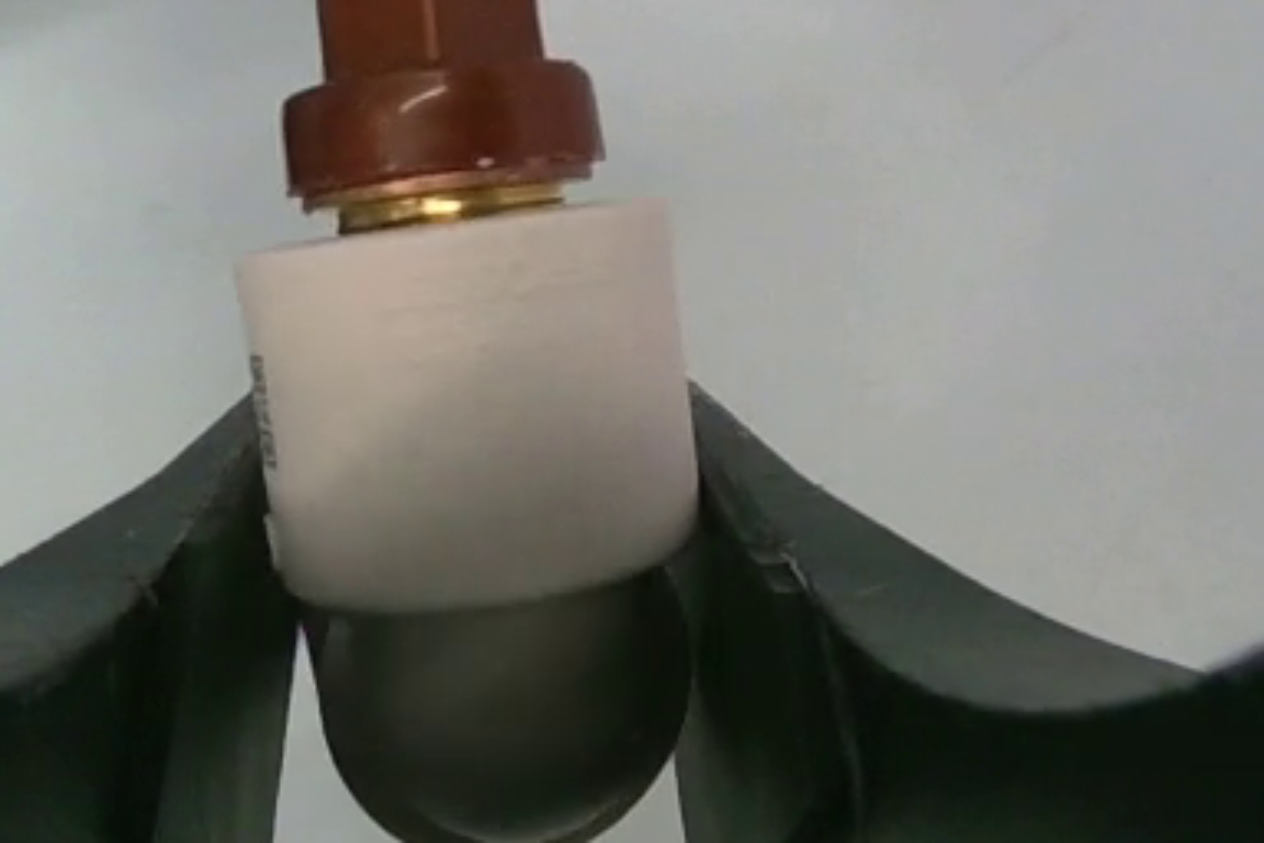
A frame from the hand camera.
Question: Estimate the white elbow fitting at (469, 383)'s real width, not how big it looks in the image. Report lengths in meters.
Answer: 0.035 meters.

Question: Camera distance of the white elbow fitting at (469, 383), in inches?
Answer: 3.9 inches.

